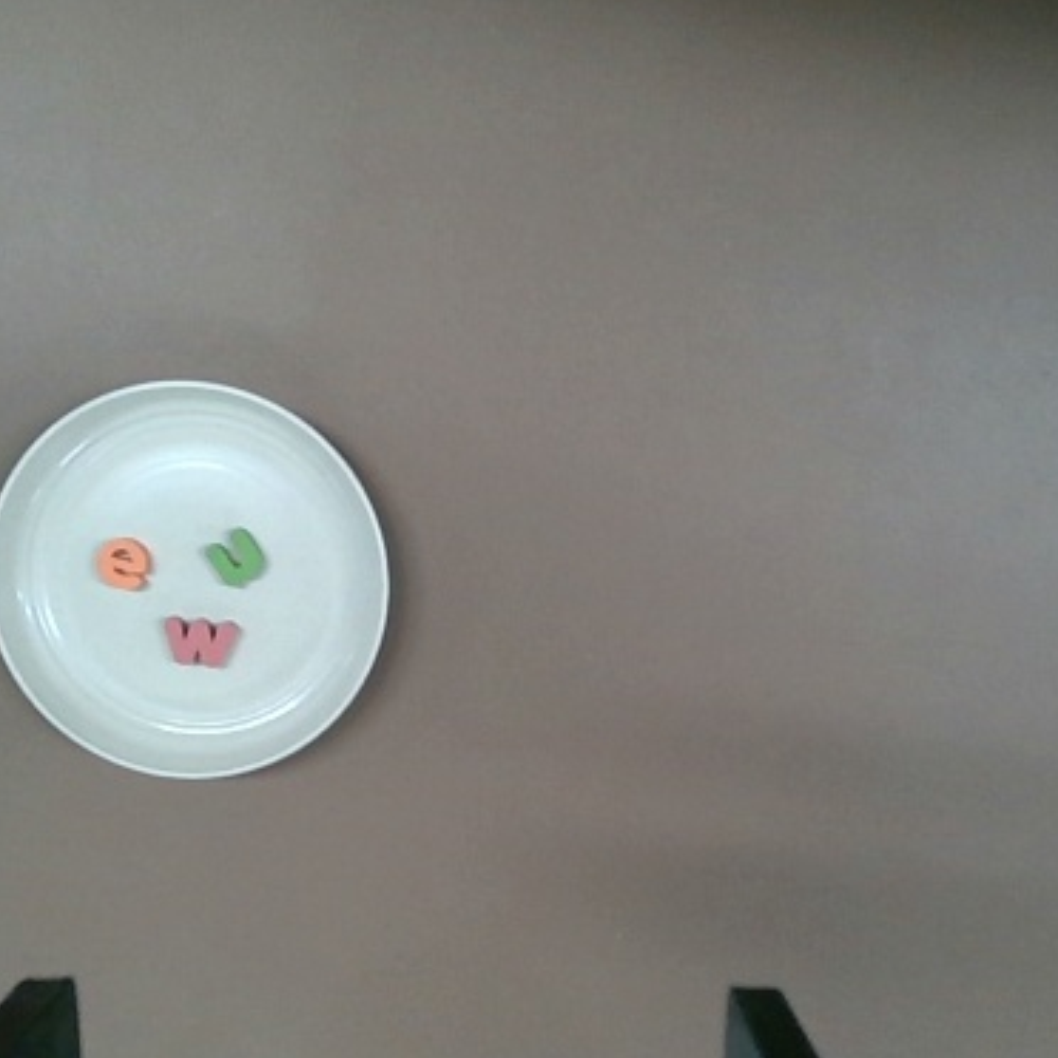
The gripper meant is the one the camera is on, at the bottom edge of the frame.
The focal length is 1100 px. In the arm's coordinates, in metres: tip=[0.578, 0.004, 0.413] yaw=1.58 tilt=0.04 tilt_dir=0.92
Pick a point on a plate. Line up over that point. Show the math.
Plate: at (183, 547)
Spot straight below the gripper: (430, 613)
Error right in the picture ≈ -0.125 m
Error up in the picture ≈ 0.036 m
Picture right, in the arm's axes = (cos(yaw), sin(yaw)) = (cos(1.58), sin(1.58)) = (-0.009, 1.000)
Picture up, in the arm's axes = (-sin(yaw), cos(yaw)) = (-1.000, -0.009)
Move = error right × picture right + error up × picture up = -0.125 × (-0.009, 1.000) + 0.036 × (-1.000, -0.009) = (-0.035, -0.125) m
Target = tip + move = (0.578, 0.004) + (-0.035, -0.125) = (0.543, -0.121) m
Distance to move = √((-0.035)² + (-0.125)²) = 0.130 m
Already lined up (within 0.02 m)? 0.130 ≥ 0.02, so no
